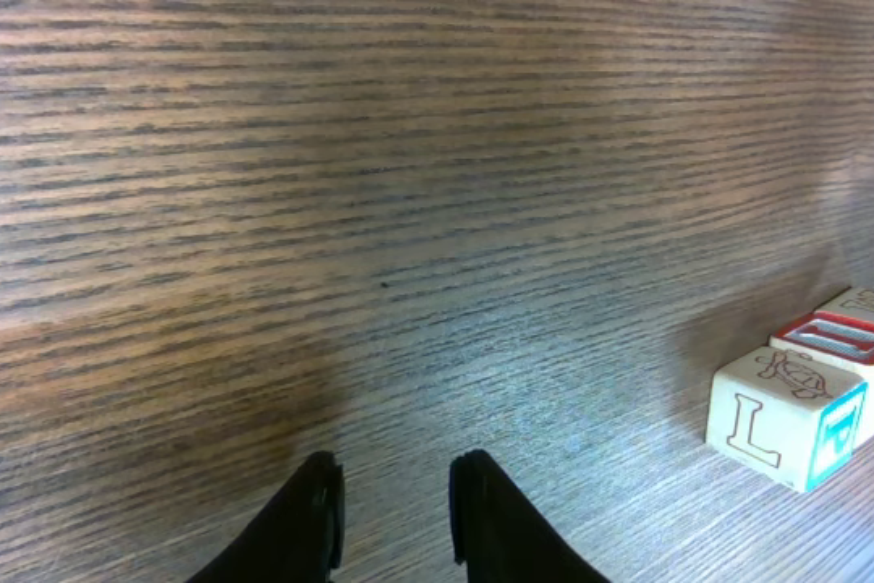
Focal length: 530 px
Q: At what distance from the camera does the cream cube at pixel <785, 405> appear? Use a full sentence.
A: The range from the camera to the cream cube at pixel <785, 405> is 15.3 cm.
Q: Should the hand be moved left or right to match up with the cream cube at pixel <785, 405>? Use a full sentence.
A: In the photo, the cream cube at pixel <785, 405> is found to the right of the gripper.
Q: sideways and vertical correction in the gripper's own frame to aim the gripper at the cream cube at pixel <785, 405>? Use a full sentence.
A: In the gripper frame, pointing the fingers straight at the cream cube at pixel <785, 405> calls for a shift of 11.3 cm right and 2.5 cm down.
